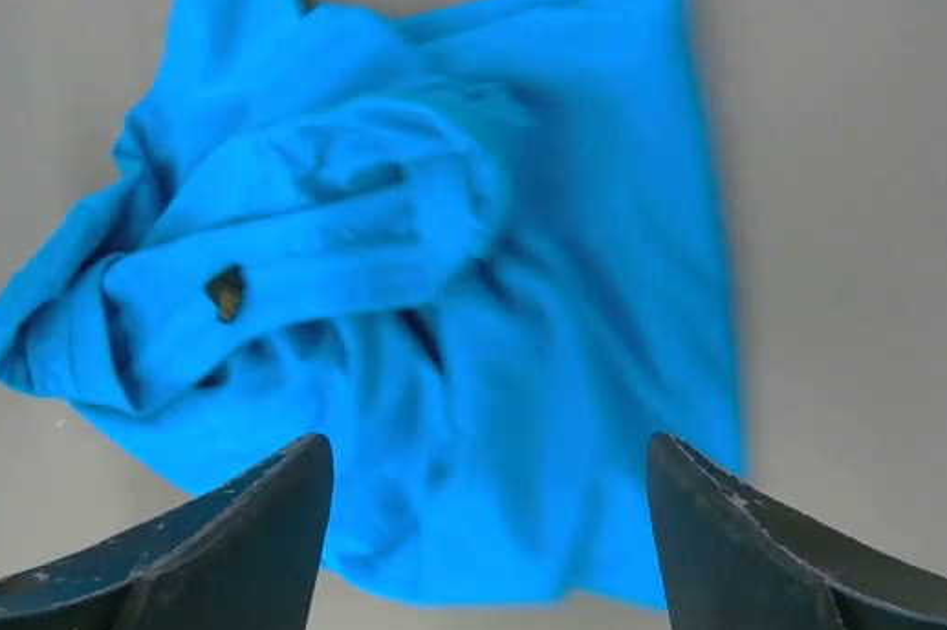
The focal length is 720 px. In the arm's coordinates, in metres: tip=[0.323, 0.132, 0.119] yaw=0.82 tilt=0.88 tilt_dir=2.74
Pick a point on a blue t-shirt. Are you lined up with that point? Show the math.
Blue t-shirt: at (414, 275)
Going straight down, the gripper lands at: (593, 400)
Offset right in the picture ~ -0.050 m
Offset up in the picture ~ 0.039 m
Picture right, in the arm's axes = (cos(yaw), sin(yaw)) = (cos(0.82), sin(0.82)) = (0.682, 0.731)
Picture up, in the arm's axes = (-sin(yaw), cos(yaw)) = (-0.731, 0.682)
Move = offset right * picture right + offset up * picture up = -0.050 * (0.682, 0.731) + 0.039 * (-0.731, 0.682) = (-0.063, -0.010) m
New position = tip + move = (0.323, 0.132) + (-0.063, -0.010) = (0.260, 0.122) m
Distance to move = sqrt((-0.063)**2 + (-0.010)**2) = 0.064 m
Lined up (within 0.02 m)? 0.064 >= 0.02, so no
